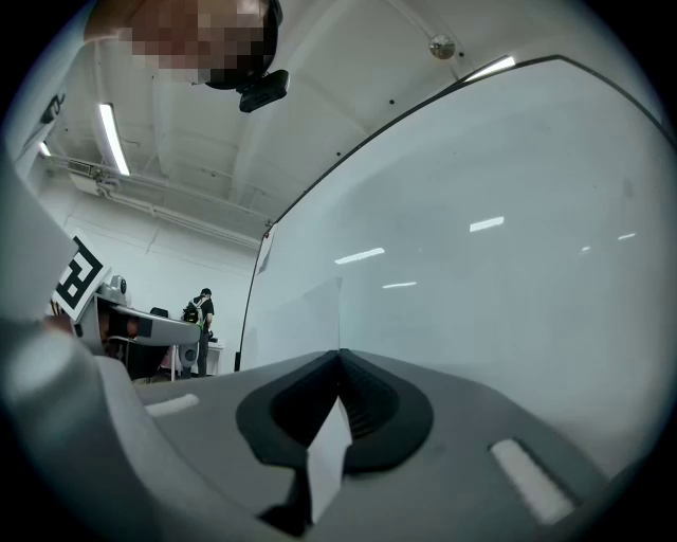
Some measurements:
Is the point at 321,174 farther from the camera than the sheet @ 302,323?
yes
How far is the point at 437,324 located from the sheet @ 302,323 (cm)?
23.3
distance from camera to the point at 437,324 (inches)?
5.4
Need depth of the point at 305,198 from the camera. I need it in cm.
47.4
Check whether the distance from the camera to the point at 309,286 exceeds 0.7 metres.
no
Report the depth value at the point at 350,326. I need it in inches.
8.4
